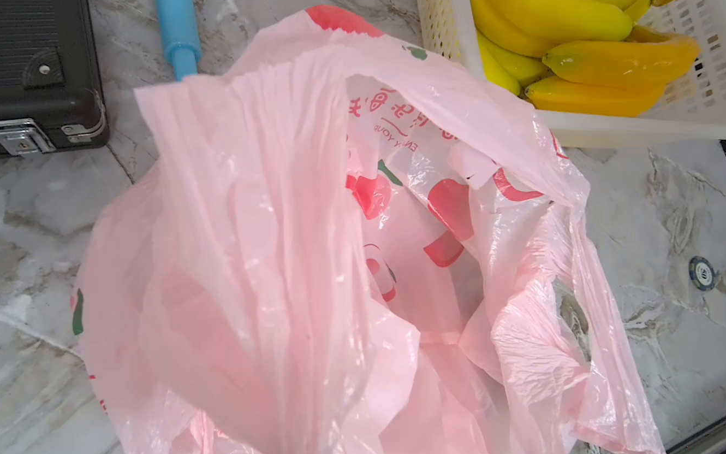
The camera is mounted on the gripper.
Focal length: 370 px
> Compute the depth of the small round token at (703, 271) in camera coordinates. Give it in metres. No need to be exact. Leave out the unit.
0.53
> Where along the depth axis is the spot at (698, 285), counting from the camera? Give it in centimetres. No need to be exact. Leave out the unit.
52
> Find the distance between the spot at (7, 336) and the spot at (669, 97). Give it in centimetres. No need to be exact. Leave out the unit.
69
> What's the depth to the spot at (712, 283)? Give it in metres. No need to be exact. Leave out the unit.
0.53
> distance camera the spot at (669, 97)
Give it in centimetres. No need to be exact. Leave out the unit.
49
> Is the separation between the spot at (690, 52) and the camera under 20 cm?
no
